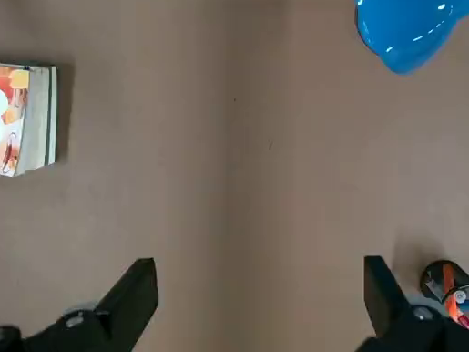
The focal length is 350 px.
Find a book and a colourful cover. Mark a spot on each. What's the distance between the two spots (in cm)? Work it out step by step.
Book: at (23, 91), depth: about 55.9 cm
Colourful cover: at (9, 80), depth: about 55.9 cm
Offset across the image: about 2.7 cm
Depth offset = 55.9 - 55.9 = 0.0 cm
Total distance = sqrt(offset across the image^2 + depth offset^2) = sqrt(2.7^2 + 0.0^2) = 2.7 cm
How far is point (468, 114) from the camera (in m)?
0.589
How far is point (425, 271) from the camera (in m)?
0.605
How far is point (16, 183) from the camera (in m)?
0.619
